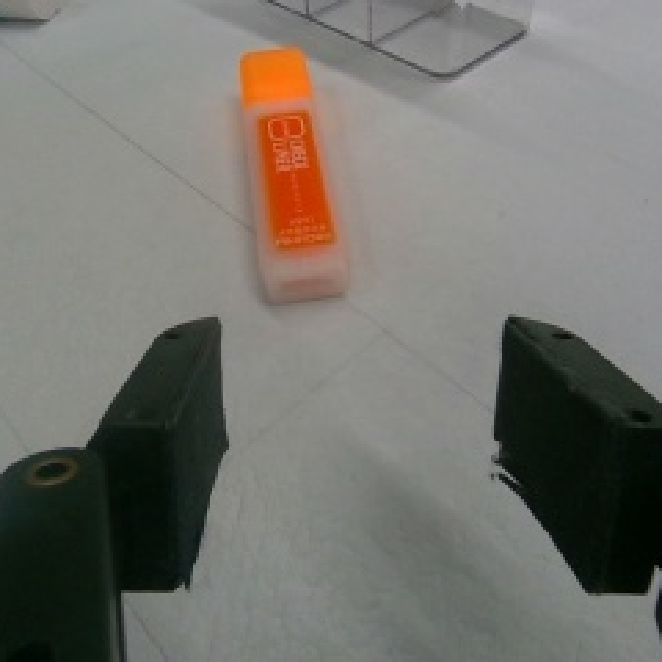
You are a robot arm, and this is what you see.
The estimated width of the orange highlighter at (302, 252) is 1 in.
